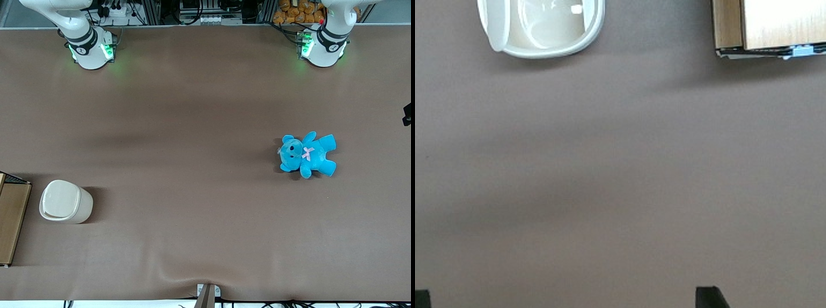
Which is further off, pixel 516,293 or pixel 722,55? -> Pixel 516,293
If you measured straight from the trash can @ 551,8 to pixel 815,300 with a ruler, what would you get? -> 55.5 cm
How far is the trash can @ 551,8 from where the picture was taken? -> 57.7 cm
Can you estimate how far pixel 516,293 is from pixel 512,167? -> 19.5 cm
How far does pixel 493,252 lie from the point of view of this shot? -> 65.8 cm
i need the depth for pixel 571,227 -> 64.7 cm
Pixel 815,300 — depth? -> 66.6 cm
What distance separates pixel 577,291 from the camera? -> 66.9 cm
